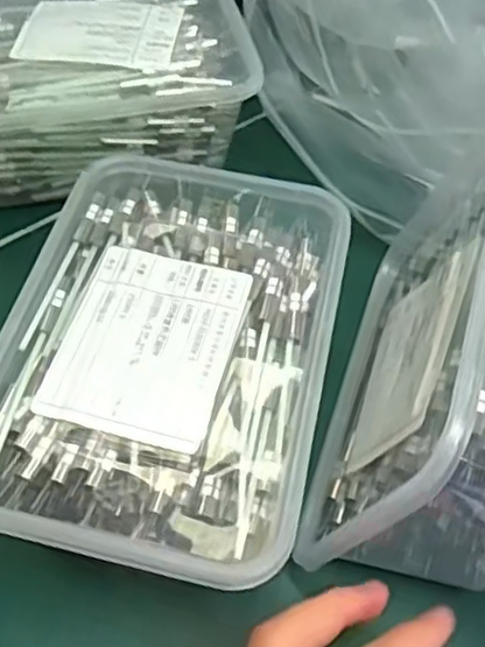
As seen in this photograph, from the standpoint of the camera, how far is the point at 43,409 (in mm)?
252

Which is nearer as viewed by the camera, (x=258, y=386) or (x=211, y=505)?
(x=211, y=505)

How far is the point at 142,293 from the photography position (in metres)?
0.284

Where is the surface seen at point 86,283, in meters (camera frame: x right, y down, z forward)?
(-0.060, -0.015, 0.289)

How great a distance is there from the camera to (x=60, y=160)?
375mm

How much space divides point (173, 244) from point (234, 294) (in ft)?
0.126

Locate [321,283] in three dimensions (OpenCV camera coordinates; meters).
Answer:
(0.031, -0.016, 0.297)

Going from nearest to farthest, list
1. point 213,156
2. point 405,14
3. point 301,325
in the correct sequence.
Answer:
point 301,325
point 405,14
point 213,156

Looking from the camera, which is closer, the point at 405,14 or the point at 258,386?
the point at 258,386

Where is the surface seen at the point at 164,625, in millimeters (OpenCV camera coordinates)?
(-32, 123, 305)

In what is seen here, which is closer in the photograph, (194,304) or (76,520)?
(76,520)

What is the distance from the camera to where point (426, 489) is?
7.91 inches

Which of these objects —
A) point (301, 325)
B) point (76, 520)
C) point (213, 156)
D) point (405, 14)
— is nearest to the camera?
point (76, 520)

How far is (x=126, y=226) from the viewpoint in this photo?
30.9 cm

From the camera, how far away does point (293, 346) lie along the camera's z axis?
0.282m

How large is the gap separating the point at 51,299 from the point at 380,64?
0.651ft

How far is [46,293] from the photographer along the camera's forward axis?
28.4cm

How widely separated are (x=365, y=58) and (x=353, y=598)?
247mm

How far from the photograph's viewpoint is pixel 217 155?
0.408 m

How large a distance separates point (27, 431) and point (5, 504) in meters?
0.026

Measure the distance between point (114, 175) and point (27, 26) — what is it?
0.395ft

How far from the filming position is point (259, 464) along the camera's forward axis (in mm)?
255

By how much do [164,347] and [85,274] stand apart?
0.162ft
